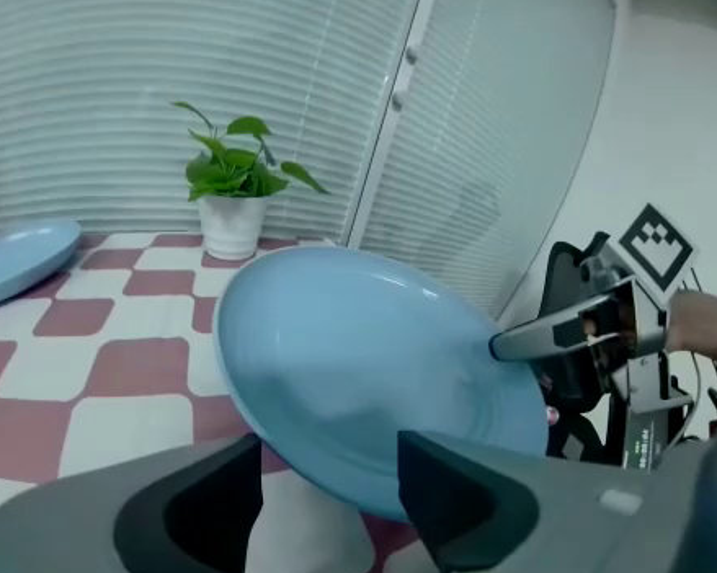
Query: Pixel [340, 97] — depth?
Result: 16.9 inches
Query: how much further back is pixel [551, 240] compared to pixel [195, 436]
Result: 38.7 inches
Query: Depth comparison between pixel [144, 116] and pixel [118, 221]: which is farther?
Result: pixel [118, 221]
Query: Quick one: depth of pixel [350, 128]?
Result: 18.6 inches
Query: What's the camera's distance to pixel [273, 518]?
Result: 3.7 inches
